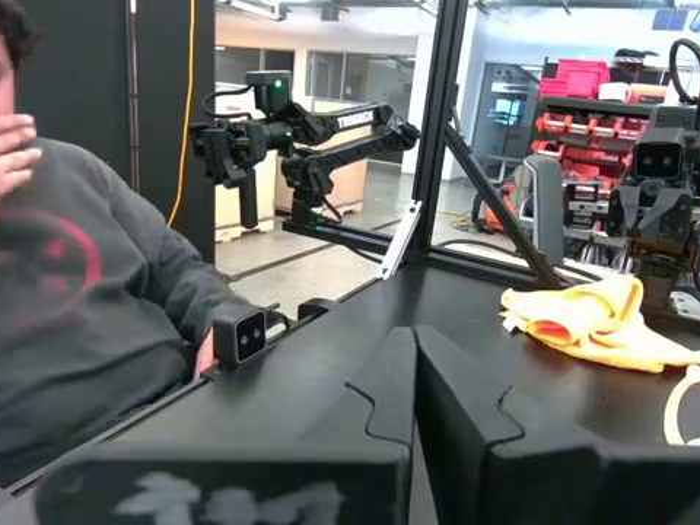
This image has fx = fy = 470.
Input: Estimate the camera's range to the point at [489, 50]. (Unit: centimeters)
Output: Somewhere near 473.5 cm.
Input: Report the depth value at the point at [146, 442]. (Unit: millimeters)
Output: That's 341 mm.
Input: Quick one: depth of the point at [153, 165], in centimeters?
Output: I'd say 244.4 cm.
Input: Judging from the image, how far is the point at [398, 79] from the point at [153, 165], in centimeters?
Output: The distance is about 289.6 cm.
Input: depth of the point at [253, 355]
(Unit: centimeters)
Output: Somewhere near 46.0 cm.
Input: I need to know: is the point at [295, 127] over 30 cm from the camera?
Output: Yes.
